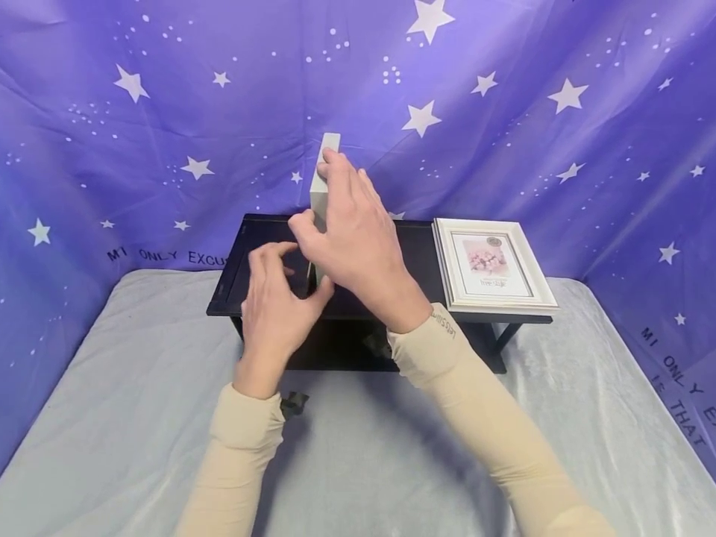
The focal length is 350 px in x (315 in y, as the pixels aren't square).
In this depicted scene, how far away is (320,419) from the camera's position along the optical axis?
53.6cm

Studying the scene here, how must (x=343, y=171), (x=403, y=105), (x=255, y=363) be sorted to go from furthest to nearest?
1. (x=403, y=105)
2. (x=255, y=363)
3. (x=343, y=171)

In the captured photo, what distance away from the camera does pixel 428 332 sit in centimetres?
32.9

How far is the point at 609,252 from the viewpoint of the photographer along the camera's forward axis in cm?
71.1

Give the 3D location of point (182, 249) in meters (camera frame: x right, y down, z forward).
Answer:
(-0.349, -0.043, 0.702)

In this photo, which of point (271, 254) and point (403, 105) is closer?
point (271, 254)

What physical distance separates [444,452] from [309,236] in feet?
1.38

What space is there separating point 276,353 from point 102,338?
17.03 inches

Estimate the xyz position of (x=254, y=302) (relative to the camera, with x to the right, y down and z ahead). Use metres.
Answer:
(-0.122, 0.045, 0.412)

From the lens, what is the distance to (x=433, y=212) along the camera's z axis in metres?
0.63

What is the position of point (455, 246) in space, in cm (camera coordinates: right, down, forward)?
(15.6, -4.0, 55.5)

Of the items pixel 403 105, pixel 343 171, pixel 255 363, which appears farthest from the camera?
pixel 403 105

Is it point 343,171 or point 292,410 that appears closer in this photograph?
point 343,171

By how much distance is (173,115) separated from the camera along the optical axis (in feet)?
1.57

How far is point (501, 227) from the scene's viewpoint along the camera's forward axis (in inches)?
23.00

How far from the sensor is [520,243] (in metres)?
0.56

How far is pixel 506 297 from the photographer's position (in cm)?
48.2

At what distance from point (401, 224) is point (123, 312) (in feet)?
1.80

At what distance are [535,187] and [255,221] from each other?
0.47 meters

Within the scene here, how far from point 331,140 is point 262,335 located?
271 mm

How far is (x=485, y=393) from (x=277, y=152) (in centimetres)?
47.0

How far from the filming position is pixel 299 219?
13.54 inches
